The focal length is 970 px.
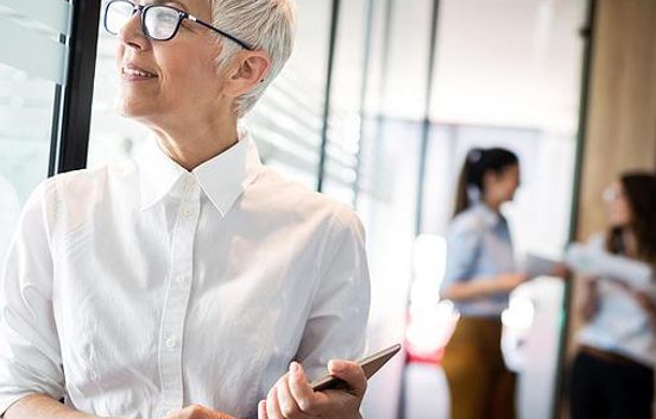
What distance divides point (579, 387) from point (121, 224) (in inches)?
126

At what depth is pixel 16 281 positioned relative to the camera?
1.23 meters

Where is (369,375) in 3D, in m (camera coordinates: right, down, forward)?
(0.05, 0.21, 1.21)

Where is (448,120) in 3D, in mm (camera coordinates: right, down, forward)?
(746, -546, 5978)

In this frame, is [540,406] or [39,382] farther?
[540,406]

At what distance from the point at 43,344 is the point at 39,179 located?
0.36 m

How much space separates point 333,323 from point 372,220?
3.41 meters

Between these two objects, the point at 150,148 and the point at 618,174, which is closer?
the point at 150,148

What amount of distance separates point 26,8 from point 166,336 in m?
0.54

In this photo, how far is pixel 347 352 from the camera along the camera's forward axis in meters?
1.34

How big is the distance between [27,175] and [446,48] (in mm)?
4777

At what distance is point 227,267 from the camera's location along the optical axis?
1.27 metres

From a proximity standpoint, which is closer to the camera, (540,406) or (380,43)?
(380,43)

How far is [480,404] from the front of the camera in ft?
13.7

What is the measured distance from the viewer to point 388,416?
18.4 ft

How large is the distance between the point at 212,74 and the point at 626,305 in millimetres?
3136

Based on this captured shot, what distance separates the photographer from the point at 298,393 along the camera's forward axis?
1097 mm

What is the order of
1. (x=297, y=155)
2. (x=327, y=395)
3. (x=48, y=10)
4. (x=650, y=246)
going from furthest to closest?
(x=650, y=246) → (x=297, y=155) → (x=48, y=10) → (x=327, y=395)

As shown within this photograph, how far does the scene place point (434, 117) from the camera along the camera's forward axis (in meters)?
5.97

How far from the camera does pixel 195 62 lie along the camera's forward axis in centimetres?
126

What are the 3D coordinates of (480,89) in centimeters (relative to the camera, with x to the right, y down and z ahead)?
(94, -74, 598)

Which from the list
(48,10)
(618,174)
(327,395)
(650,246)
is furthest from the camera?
(618,174)

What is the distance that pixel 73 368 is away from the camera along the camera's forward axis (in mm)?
1235
